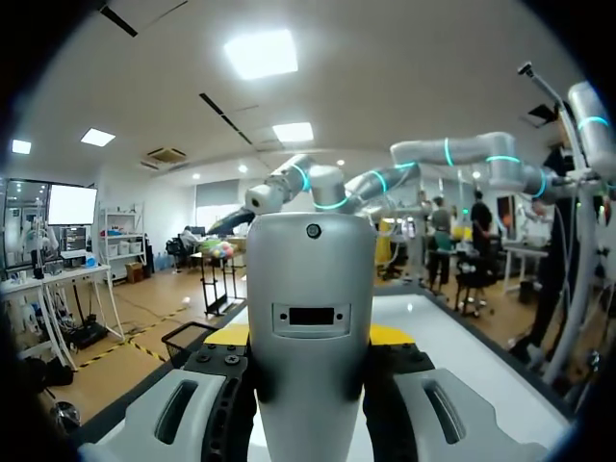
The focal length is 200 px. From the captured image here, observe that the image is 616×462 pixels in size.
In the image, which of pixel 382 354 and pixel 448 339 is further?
pixel 448 339

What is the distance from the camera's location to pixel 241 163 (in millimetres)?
4137

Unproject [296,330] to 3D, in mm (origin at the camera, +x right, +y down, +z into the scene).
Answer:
(-6, 34, 69)

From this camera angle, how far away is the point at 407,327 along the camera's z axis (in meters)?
0.427

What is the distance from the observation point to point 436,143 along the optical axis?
0.562 meters

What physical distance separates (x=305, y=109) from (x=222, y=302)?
112.45 inches

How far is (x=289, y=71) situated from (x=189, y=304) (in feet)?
10.225

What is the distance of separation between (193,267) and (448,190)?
6457 mm

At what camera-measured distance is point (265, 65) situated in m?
1.366

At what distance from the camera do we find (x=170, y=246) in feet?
13.483

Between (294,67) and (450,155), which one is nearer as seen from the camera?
(450,155)

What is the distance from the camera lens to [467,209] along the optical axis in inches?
141.39

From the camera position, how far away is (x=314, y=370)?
6.7cm

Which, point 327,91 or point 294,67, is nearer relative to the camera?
point 294,67

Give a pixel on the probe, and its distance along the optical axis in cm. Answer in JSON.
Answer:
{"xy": [310, 327], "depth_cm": 6.9}

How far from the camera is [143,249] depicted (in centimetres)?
350.9

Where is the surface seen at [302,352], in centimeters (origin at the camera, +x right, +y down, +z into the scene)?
(-0.4, 4.3, 6.7)

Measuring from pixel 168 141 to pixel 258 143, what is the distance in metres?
1.710
